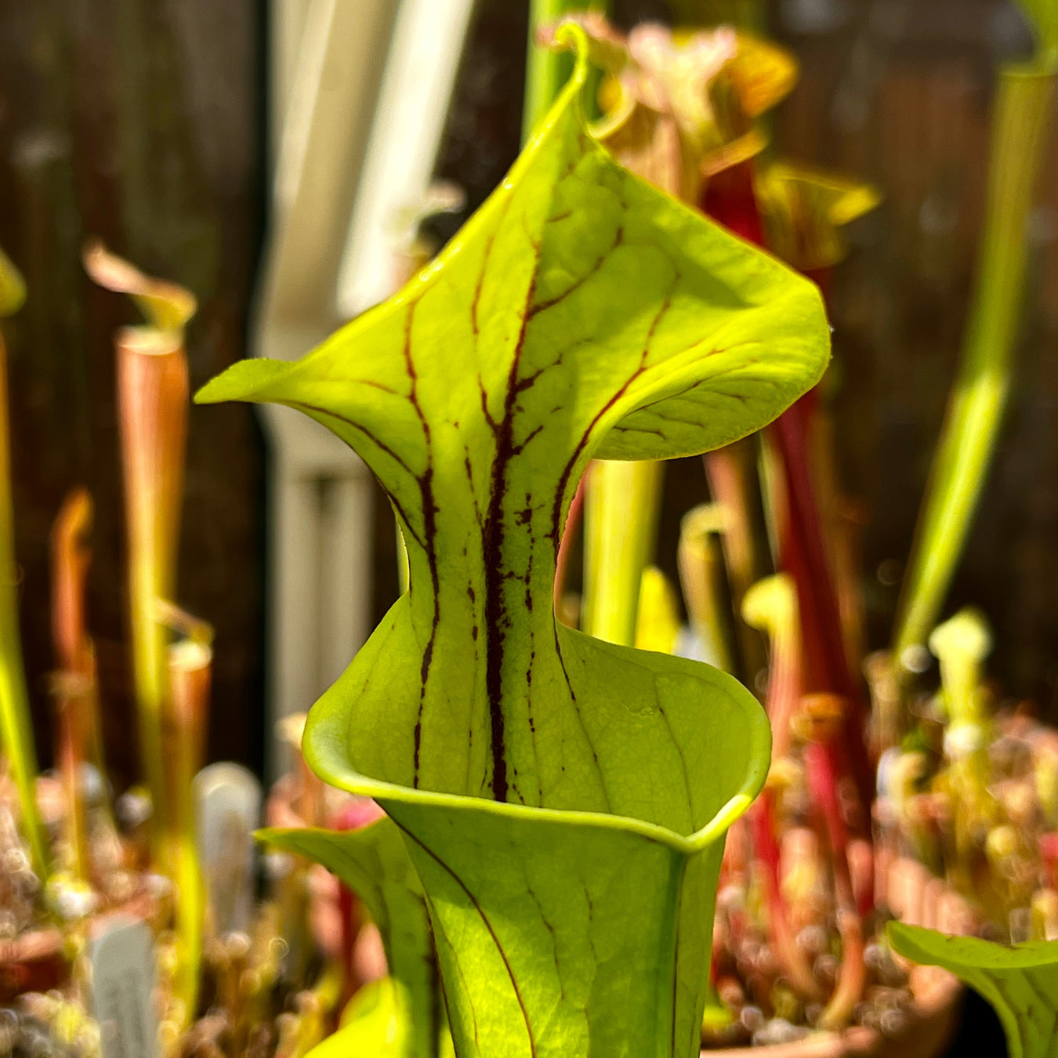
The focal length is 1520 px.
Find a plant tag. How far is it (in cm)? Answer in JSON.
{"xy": [226, 840], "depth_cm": 45.9}
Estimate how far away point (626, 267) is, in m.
0.25
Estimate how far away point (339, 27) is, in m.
0.56
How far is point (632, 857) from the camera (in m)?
0.26
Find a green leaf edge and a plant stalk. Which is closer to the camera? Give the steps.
Green leaf edge: pixel (686, 846), depth ≈ 25.8 cm
Plant stalk: pixel (151, 531), depth ≈ 47.1 cm
Depths: 25.8 < 47.1
Closer: green leaf edge
